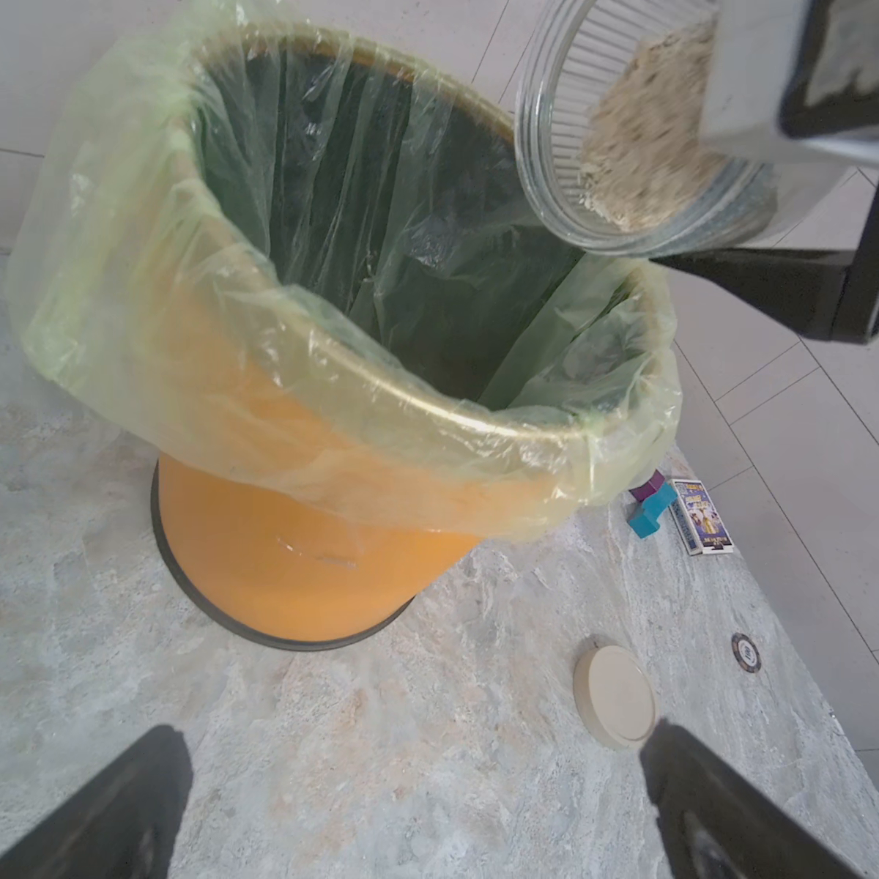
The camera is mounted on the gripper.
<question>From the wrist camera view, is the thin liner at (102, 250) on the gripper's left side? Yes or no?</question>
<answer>yes</answer>
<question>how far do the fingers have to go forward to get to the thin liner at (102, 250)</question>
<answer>10.9 cm or so.</answer>
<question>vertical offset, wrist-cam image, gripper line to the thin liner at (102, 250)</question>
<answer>Go 7.3 cm up.</answer>
